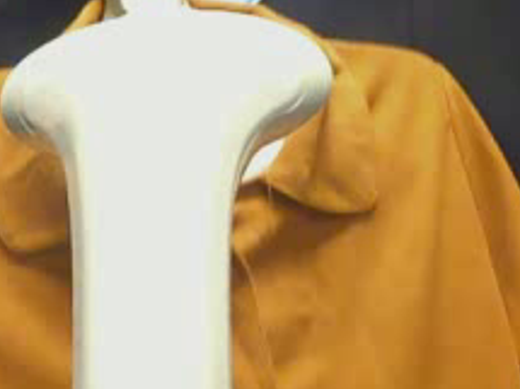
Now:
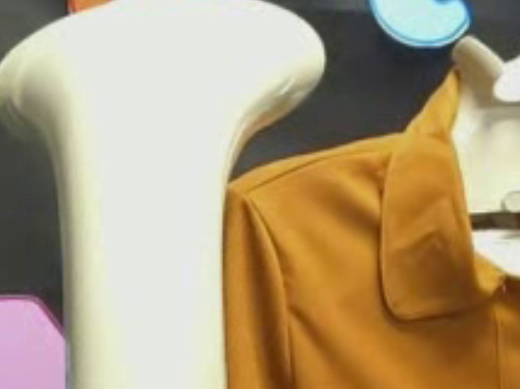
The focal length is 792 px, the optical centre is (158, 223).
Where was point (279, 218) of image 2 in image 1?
out of view
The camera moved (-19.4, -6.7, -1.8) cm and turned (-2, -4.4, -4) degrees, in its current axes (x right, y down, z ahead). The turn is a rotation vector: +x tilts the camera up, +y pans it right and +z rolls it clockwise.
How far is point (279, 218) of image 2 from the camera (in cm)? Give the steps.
Same point in image 1: out of view, so can't triangulate
Estimated depth ≈ 48.3 cm
